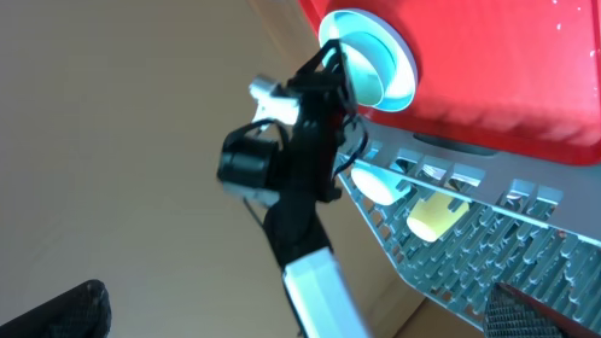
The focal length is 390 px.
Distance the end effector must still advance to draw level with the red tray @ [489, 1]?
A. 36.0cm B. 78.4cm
A

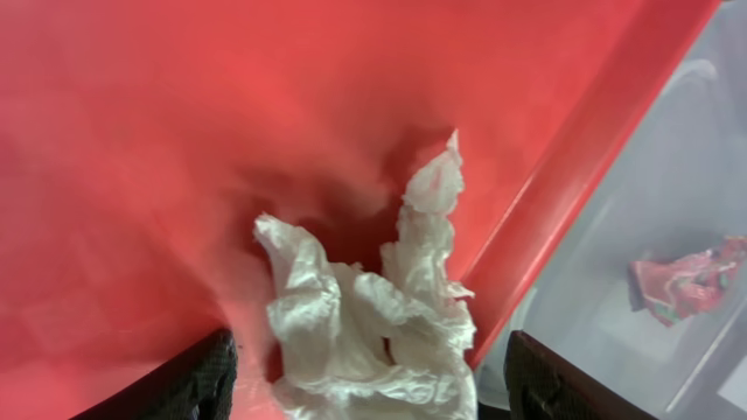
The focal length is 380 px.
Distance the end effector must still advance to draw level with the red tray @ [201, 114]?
0.5cm

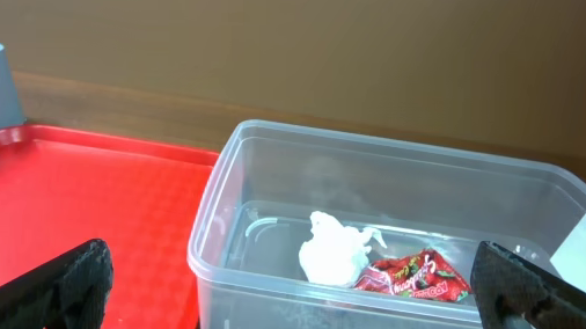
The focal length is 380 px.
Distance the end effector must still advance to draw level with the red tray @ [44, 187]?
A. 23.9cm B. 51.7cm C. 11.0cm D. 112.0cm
A

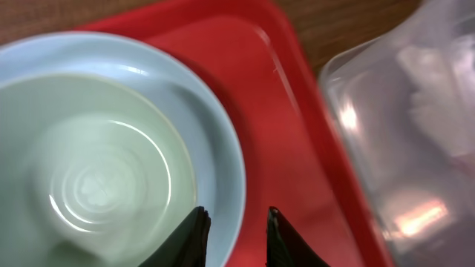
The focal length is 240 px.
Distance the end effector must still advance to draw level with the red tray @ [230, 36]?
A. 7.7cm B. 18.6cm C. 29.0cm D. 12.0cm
D

